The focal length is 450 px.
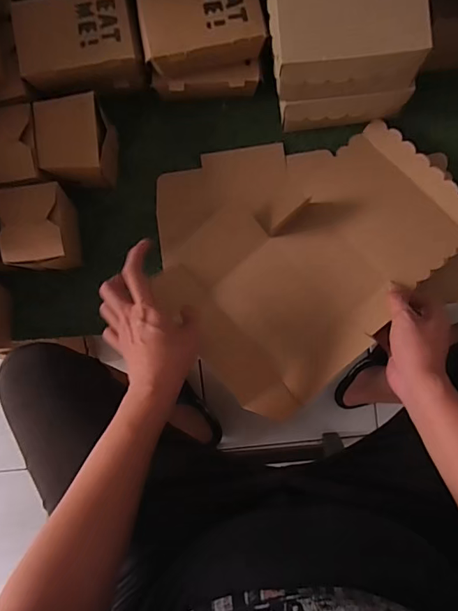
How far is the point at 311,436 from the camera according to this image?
3.348 feet

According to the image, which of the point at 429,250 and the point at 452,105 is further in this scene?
the point at 452,105

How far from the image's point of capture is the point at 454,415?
16.85 inches

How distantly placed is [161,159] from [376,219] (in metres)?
0.329

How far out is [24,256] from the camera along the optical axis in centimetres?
60.2

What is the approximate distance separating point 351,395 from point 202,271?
511 millimetres

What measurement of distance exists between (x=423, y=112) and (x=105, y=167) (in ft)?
1.539

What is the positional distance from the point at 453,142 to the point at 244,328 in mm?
419

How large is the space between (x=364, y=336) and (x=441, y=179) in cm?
24.5

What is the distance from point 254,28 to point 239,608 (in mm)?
635

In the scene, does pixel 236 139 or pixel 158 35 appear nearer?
pixel 158 35

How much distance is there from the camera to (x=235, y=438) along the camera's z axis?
1030 mm

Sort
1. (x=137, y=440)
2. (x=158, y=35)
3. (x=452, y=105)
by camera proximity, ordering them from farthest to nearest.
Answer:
(x=452, y=105), (x=158, y=35), (x=137, y=440)

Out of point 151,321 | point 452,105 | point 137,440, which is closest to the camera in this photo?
point 137,440

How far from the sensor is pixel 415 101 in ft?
2.275

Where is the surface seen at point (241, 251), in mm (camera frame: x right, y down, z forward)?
(19, -75, 651)

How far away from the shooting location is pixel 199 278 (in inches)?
25.04

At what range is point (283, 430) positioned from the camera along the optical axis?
1.018 metres

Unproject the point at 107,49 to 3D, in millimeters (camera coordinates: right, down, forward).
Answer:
(-150, -314, 608)

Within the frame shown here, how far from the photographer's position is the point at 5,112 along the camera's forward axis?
0.635 meters

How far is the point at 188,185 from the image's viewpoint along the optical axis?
0.678 meters

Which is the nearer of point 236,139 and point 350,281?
point 350,281

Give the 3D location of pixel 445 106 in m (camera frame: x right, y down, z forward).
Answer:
(0.316, -0.285, 0.681)
